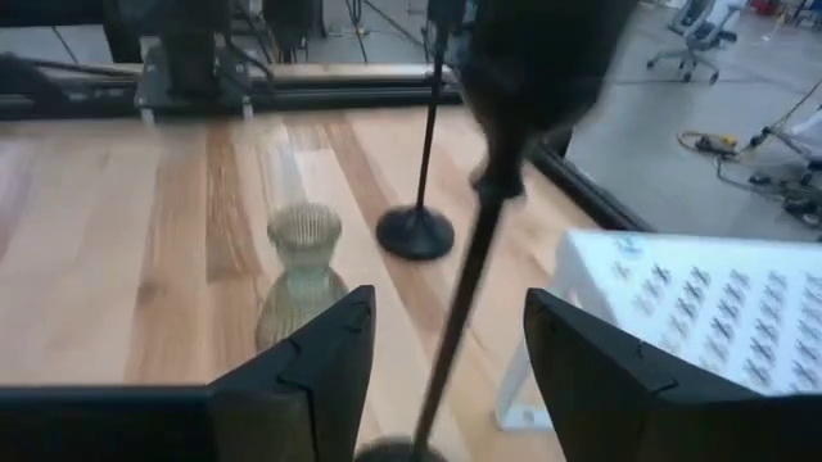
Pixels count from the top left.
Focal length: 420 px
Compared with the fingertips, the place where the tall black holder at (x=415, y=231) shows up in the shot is higher.
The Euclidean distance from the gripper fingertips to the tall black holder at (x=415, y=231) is 24.5 cm.
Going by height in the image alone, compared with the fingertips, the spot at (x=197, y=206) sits higher.
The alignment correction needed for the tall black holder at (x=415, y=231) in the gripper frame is 0.8 cm left and 6.7 cm down.
